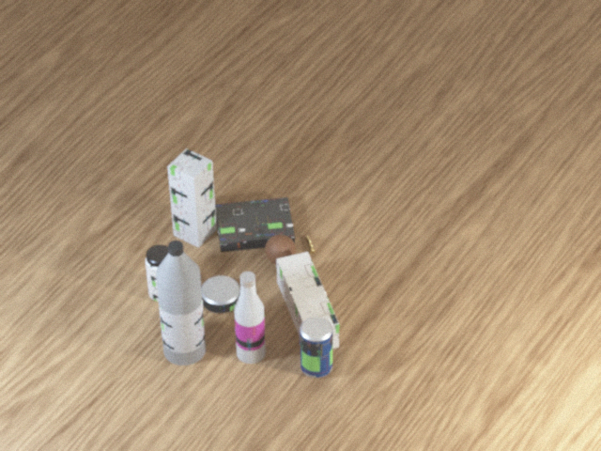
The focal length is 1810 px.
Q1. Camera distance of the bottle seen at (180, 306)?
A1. ~11.9 ft

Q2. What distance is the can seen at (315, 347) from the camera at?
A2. ~12.0 ft

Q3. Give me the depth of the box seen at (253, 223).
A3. ~13.1 ft

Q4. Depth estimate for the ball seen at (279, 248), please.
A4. ~12.8 ft

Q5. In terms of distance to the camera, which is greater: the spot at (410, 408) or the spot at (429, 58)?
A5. the spot at (429, 58)

